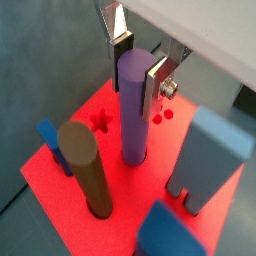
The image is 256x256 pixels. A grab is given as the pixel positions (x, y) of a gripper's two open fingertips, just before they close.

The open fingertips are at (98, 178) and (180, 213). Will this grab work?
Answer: No

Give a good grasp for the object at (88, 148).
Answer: [[63, 191], [107, 144]]

